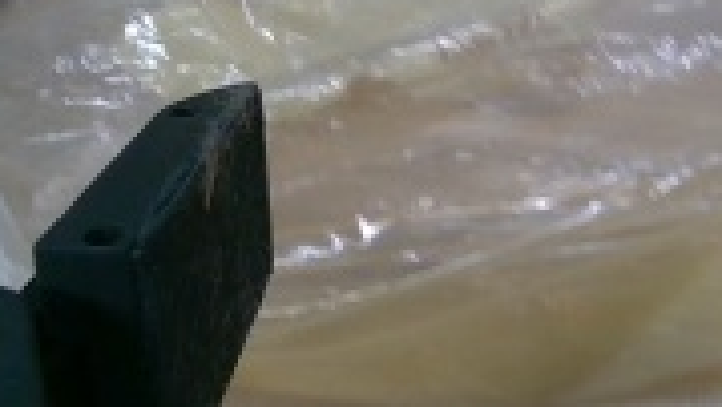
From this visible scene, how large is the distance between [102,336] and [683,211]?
115 mm

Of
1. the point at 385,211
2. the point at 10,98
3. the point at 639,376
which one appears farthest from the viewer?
the point at 10,98

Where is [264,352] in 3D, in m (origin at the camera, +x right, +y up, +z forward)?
(-0.017, -0.026, 0.163)

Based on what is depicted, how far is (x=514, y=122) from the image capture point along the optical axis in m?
0.17

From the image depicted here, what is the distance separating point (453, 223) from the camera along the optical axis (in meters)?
0.16

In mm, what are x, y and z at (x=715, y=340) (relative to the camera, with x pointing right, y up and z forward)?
(60, -23, 146)

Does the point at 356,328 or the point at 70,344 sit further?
the point at 356,328

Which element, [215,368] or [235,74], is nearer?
[215,368]

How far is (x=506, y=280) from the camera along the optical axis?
0.517 feet

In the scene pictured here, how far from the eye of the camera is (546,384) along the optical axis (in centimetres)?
14.9

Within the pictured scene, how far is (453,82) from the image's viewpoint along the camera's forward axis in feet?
0.57

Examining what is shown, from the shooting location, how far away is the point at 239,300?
0.09m

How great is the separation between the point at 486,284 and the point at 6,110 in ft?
0.35

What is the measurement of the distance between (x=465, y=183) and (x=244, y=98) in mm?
79

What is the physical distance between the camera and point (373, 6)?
0.18m

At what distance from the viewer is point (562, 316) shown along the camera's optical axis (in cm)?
15.2

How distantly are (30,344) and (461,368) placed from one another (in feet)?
0.32

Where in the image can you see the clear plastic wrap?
(498, 98)
